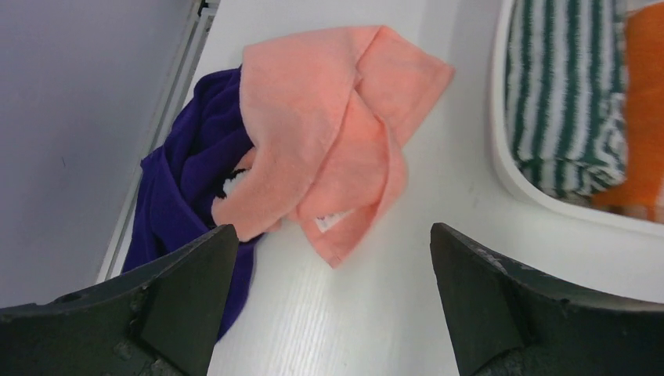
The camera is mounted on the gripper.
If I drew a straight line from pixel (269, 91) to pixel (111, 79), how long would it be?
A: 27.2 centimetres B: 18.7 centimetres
B
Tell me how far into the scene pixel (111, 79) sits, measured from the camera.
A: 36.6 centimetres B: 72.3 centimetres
A
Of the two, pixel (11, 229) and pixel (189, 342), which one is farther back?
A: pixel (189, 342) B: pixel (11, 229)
B
